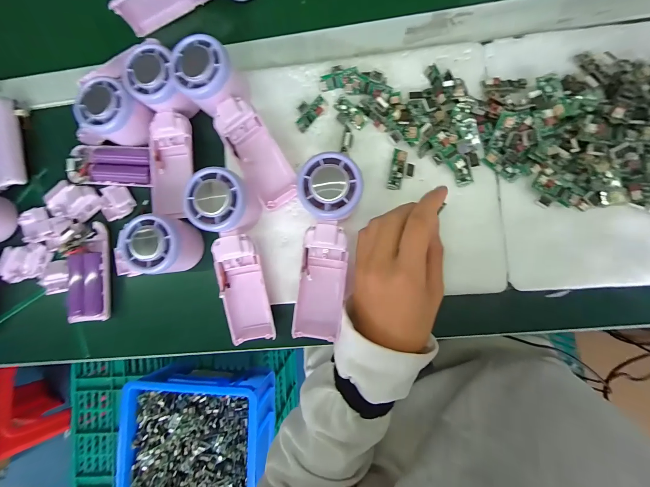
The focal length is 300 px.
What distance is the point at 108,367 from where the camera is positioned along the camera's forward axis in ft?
2.194

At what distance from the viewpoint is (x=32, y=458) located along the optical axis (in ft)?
3.470

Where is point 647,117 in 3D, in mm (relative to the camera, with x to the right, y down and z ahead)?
(270, -106, 247)

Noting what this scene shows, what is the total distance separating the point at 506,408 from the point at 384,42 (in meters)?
0.392

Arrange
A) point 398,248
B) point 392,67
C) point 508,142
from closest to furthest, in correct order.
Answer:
point 398,248 → point 508,142 → point 392,67

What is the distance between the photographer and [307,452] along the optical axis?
28.5 cm

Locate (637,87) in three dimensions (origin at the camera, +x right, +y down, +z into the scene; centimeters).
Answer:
(26.5, -13.2, 25.0)

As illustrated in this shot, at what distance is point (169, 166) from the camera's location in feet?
1.017

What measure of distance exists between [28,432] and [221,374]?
492 millimetres

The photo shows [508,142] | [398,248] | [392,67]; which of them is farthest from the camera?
[392,67]

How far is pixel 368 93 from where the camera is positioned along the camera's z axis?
0.296m

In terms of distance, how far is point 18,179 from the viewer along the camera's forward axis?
0.328 meters

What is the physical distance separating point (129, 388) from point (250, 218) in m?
0.476

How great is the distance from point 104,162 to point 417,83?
13.60 inches

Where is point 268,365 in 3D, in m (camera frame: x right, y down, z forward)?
(-0.146, 0.316, 0.764)

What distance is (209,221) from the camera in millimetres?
262

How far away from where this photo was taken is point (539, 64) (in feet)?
0.951

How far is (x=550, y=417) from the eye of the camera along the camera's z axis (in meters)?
0.244

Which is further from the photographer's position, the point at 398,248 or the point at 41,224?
the point at 41,224

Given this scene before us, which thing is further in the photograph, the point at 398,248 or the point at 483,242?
the point at 483,242

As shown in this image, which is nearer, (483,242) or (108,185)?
(483,242)

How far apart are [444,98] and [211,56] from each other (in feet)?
0.722

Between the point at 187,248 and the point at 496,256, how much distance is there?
11.89 inches
